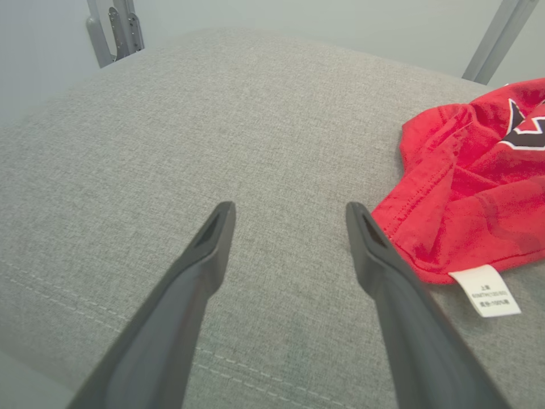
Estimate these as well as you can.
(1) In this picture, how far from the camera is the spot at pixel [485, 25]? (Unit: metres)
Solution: Looks like 0.566 m.
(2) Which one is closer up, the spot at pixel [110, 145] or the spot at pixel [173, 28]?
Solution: The spot at pixel [110, 145], it seems.
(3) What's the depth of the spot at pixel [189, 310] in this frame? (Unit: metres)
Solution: The depth is 0.071 m.
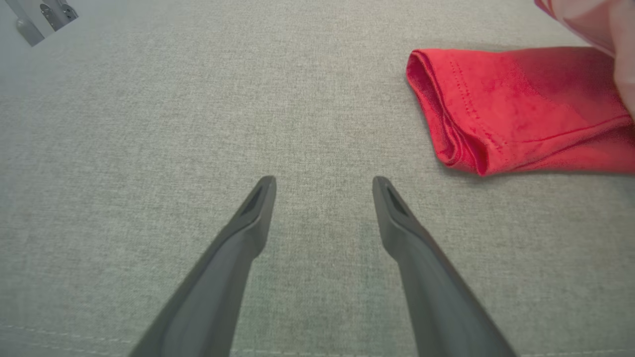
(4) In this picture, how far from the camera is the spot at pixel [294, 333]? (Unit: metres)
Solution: Looks like 0.106 m.
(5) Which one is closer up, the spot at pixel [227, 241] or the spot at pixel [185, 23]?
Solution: The spot at pixel [227, 241], it seems.
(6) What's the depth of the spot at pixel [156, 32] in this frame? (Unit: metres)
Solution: The depth is 0.227 m.
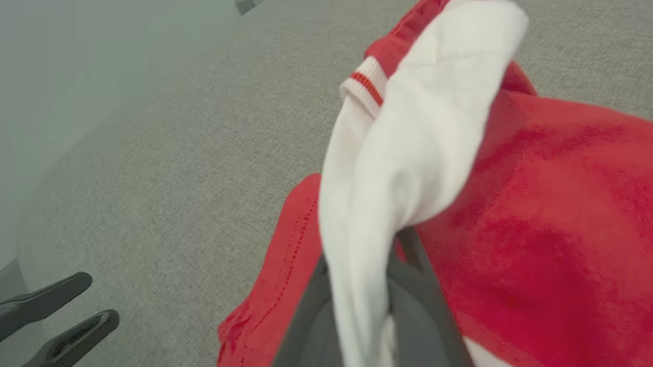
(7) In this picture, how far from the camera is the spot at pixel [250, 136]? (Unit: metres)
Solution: Looks like 0.301 m.
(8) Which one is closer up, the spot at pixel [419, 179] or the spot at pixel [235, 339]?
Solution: The spot at pixel [419, 179], it seems.
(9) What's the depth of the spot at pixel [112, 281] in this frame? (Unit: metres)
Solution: The depth is 0.275 m.
